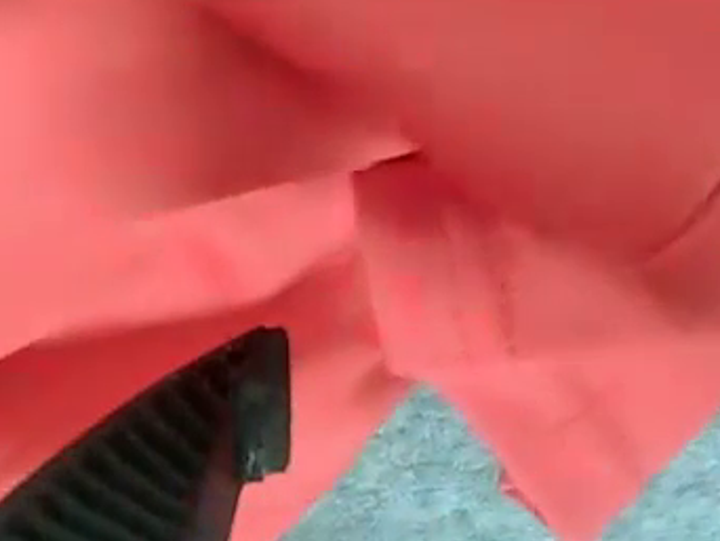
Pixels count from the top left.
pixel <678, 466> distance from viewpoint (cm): 20.8
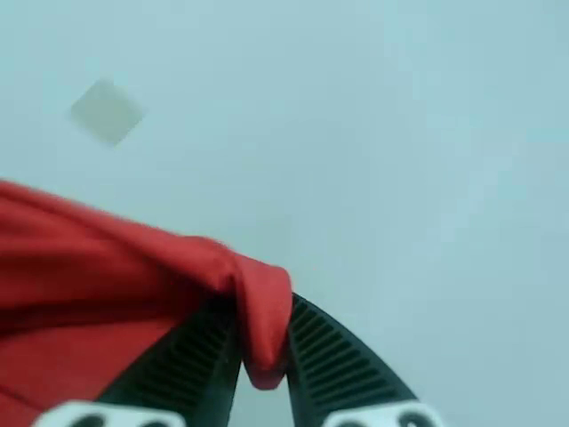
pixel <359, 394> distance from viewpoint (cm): 8.4
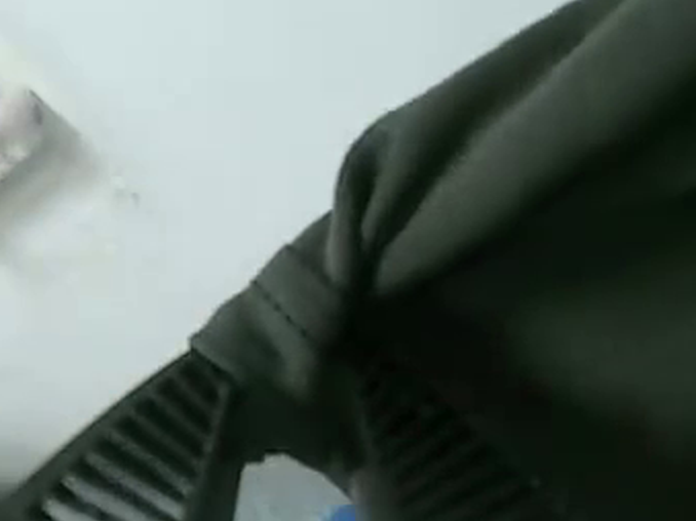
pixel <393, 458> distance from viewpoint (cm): 10.6
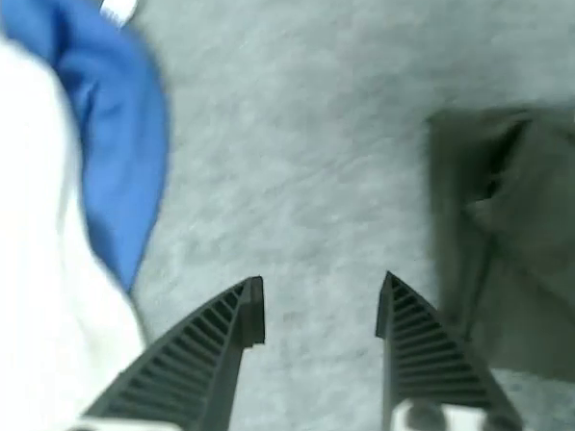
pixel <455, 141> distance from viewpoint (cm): 22.9
